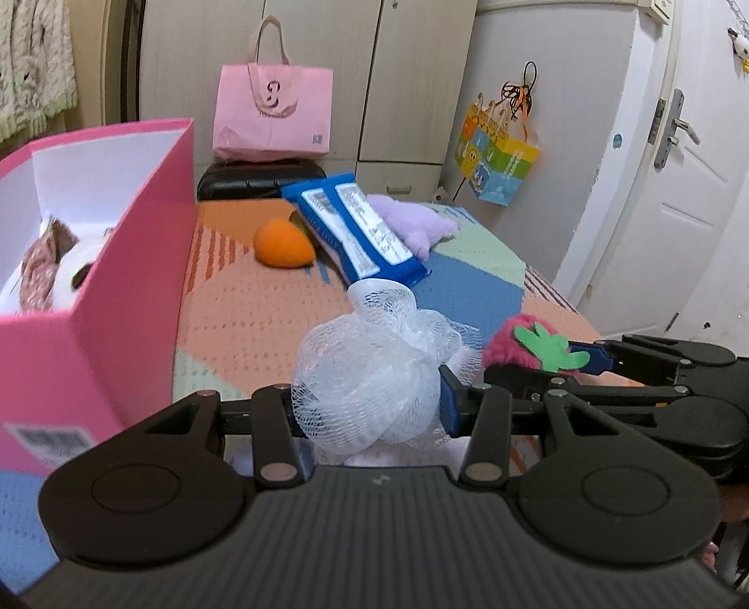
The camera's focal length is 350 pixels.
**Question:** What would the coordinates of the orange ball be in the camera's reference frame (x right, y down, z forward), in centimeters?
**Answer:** (-7.9, -3.7, 27.6)

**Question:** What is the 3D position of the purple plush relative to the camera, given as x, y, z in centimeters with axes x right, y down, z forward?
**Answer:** (3.3, -6.7, 32.9)

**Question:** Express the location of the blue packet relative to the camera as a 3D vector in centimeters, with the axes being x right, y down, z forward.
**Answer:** (-1.5, -5.1, 29.6)

